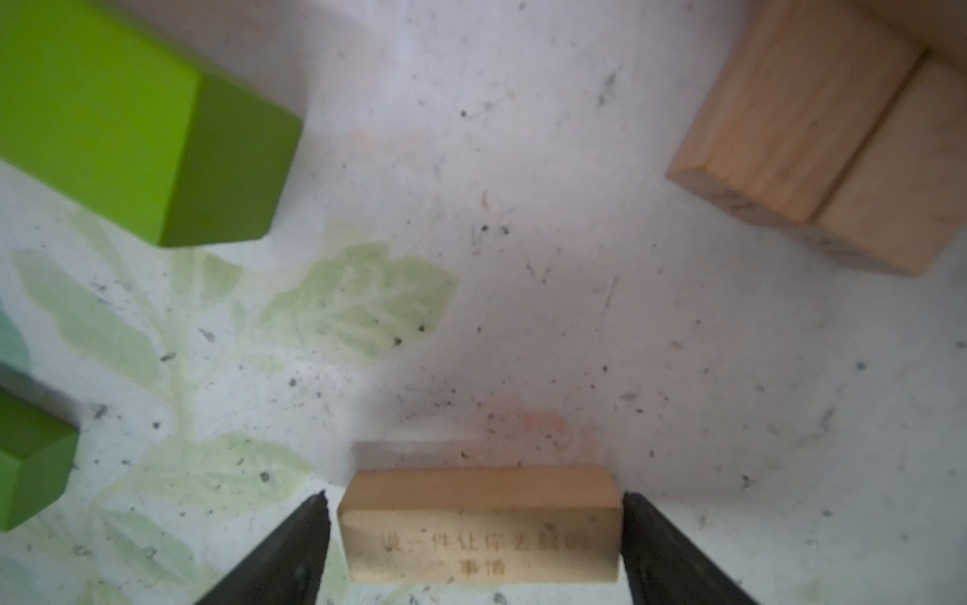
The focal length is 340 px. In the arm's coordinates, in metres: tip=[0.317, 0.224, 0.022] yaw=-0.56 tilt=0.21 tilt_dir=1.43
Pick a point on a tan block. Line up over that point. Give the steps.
Tan block: pixel (468, 526)
Spot straight below the gripper: (470, 514)
Error right in the picture ~ 0.000 m
Error up in the picture ~ 0.002 m
Picture right, in the arm's axes = (cos(yaw), sin(yaw)) = (cos(-0.56), sin(-0.56)) = (0.847, -0.531)
Picture up, in the arm's axes = (-sin(yaw), cos(yaw)) = (0.531, 0.847)
Move = error right * picture right + error up * picture up = 0.000 * (0.847, -0.531) + 0.002 * (0.531, 0.847) = (0.001, 0.002) m
New position = tip + move = (0.317, 0.224) + (0.001, 0.002) = (0.318, 0.226) m
Distance to move = sqrt(0.001**2 + 0.002**2) = 0.002 m
Already lined up (within 0.02 m)? 0.002 < 0.02, so yes
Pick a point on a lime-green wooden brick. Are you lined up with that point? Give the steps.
Lime-green wooden brick: pixel (129, 122)
Spot straight below the gripper: (470, 514)
Error right in the picture ~ -0.052 m
Error up in the picture ~ 0.088 m
Picture right, in the arm's axes = (cos(yaw), sin(yaw)) = (cos(-0.56), sin(-0.56)) = (0.847, -0.531)
Picture up, in the arm's axes = (-sin(yaw), cos(yaw)) = (0.531, 0.847)
Move = error right * picture right + error up * picture up = -0.052 * (0.847, -0.531) + 0.088 * (0.531, 0.847) = (0.003, 0.102) m
New position = tip + move = (0.317, 0.224) + (0.003, 0.102) = (0.320, 0.326) m
Distance to move = sqrt(0.003**2 + 0.102**2) = 0.102 m
Lined up (within 0.02 m)? 0.102 >= 0.02, so no
